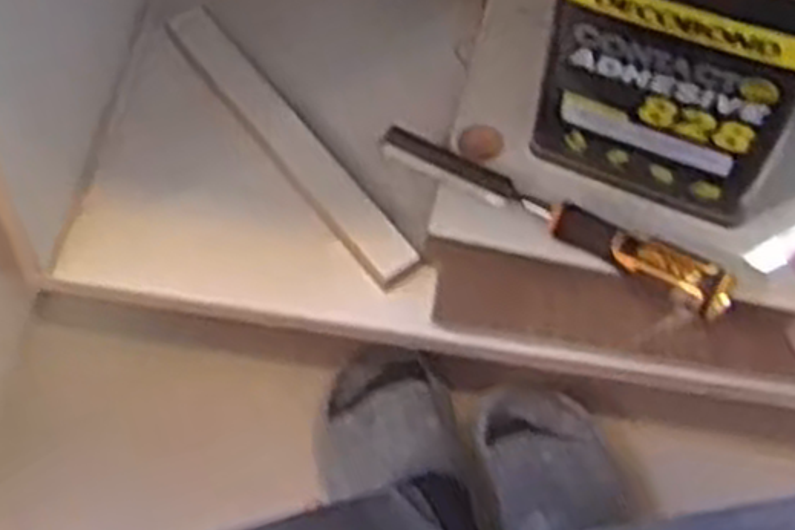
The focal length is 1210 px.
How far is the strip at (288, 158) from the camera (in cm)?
99.2
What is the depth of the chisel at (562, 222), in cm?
88.5
